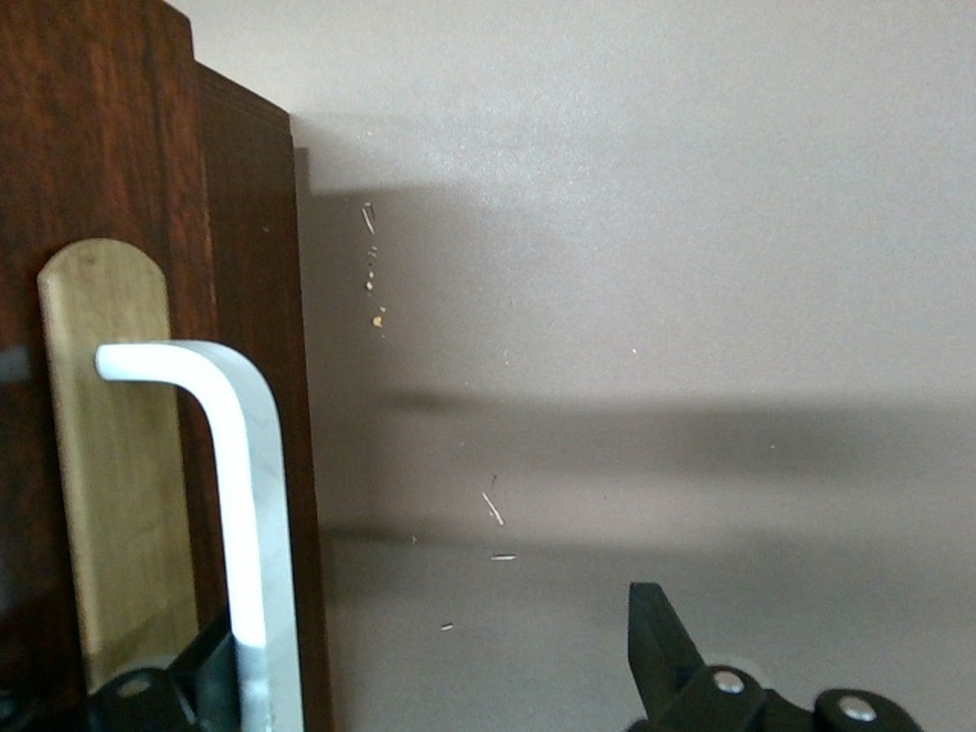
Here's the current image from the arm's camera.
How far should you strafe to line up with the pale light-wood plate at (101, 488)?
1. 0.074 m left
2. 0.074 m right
1. 0.074 m left
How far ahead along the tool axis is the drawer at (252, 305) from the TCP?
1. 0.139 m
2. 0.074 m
2. 0.074 m
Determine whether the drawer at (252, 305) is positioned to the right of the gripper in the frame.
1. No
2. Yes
1. No
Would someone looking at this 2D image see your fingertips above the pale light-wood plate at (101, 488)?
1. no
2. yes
1. no
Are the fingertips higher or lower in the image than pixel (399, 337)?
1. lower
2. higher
1. lower
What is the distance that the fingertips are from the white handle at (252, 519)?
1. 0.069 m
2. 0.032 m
1. 0.069 m
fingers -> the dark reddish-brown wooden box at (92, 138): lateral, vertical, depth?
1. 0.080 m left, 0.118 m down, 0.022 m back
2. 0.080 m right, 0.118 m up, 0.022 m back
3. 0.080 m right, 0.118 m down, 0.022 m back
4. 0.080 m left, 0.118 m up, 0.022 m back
4. 0.080 m left, 0.118 m up, 0.022 m back
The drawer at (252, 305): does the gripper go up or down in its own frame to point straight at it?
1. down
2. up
2. up
